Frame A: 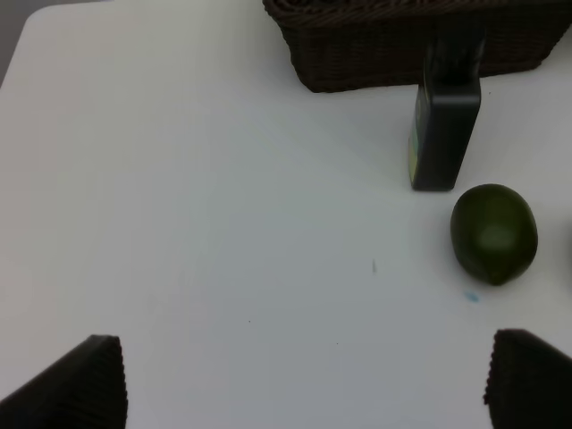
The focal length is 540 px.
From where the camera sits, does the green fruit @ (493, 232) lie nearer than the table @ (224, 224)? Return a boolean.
true
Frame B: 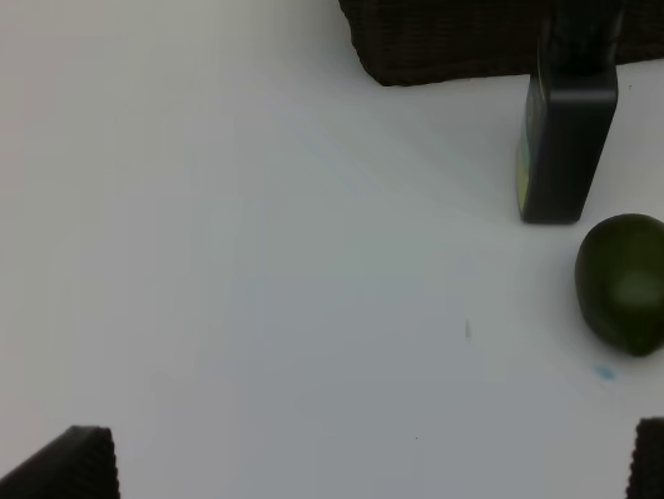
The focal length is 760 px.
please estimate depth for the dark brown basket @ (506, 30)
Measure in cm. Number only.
47.6
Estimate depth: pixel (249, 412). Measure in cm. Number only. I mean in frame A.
35.0
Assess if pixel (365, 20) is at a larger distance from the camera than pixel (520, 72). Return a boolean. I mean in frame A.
false
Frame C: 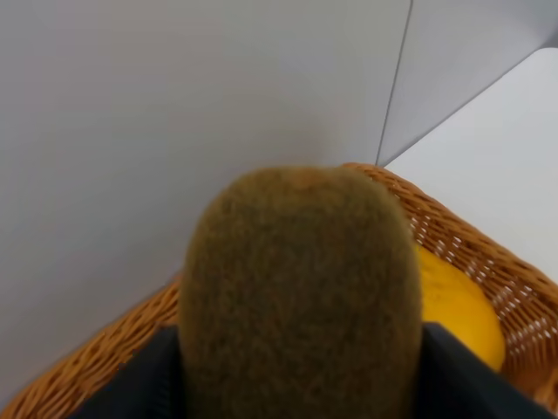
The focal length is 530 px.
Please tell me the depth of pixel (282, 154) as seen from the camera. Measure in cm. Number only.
40.1
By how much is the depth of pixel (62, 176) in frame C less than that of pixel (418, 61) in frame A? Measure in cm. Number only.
20.8
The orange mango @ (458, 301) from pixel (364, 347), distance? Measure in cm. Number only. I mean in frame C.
25.5
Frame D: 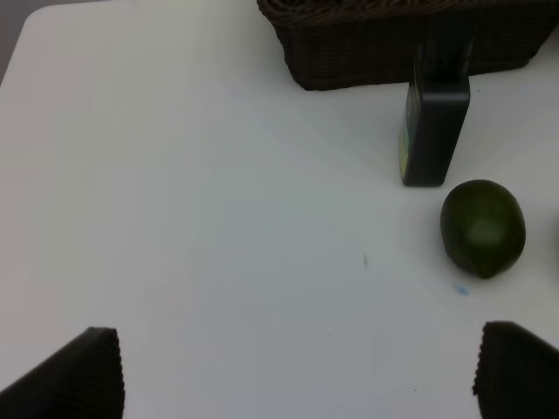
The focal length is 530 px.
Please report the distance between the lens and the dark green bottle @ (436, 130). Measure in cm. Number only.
38.8
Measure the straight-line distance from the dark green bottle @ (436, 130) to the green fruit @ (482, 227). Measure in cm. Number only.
7.7
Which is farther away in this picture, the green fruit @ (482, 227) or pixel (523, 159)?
pixel (523, 159)
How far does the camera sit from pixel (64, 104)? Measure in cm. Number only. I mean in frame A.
52.1
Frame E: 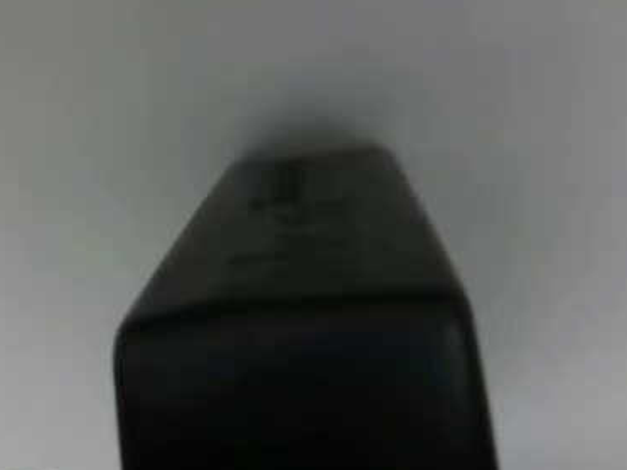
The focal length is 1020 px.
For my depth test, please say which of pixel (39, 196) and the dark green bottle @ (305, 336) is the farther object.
pixel (39, 196)
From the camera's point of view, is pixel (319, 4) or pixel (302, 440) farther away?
pixel (319, 4)
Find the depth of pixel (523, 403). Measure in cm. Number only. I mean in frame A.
10.1
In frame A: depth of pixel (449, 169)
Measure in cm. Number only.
42.0
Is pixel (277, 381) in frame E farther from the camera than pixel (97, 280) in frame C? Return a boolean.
false
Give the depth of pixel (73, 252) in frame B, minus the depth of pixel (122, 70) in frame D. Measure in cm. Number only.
-9.4
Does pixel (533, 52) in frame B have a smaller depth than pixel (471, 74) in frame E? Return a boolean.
false
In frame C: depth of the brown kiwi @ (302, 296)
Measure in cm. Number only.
9.9
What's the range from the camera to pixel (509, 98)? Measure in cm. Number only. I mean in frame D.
50.2
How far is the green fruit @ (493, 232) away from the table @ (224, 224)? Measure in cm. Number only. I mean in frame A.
20.2
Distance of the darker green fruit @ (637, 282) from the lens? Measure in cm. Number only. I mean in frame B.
36.4
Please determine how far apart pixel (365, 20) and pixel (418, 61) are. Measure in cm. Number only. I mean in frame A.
8.3
